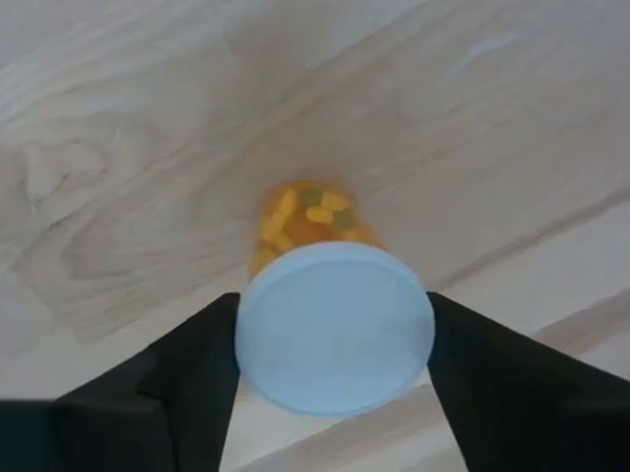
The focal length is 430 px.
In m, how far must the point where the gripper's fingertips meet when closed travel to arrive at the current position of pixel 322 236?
0.028

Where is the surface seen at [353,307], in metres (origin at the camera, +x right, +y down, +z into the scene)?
(0.008, 0.015, 0.090)

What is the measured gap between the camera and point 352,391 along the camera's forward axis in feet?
0.314

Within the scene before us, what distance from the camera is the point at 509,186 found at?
0.161 metres

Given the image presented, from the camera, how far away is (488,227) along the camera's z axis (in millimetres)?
167

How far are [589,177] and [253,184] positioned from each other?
126mm

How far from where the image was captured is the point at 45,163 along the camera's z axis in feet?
0.444

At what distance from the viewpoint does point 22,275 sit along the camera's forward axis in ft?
0.489

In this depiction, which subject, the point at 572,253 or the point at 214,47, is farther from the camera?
the point at 572,253

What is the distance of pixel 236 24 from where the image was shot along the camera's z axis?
12.7 cm

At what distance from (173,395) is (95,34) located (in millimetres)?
113

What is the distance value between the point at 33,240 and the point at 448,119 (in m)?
0.151

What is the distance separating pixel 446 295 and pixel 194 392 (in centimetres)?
13.1

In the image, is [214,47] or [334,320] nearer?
[334,320]

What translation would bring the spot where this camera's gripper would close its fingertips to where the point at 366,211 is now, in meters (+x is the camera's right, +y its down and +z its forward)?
(0.014, -0.029, 0.048)

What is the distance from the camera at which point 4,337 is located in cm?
15.8

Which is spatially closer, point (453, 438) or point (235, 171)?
point (235, 171)

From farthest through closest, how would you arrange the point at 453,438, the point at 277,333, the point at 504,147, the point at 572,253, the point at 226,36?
the point at 453,438 → the point at 572,253 → the point at 504,147 → the point at 226,36 → the point at 277,333

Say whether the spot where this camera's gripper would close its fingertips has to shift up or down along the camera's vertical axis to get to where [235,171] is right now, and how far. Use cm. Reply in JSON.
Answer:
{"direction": "up", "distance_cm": 4.2}

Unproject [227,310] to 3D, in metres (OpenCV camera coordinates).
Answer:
(-0.020, 0.017, 0.094)

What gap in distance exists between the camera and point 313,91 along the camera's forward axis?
0.454 ft

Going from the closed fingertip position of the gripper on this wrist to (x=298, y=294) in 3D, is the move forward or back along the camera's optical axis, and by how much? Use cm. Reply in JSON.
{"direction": "back", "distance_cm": 2.2}

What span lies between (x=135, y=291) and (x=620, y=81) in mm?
189

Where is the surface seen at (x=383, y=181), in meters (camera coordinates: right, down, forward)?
(0.024, -0.019, 0.154)

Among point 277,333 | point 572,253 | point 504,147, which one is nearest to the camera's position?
point 277,333

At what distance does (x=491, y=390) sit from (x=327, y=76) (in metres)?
0.103

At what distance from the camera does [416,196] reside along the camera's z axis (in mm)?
158
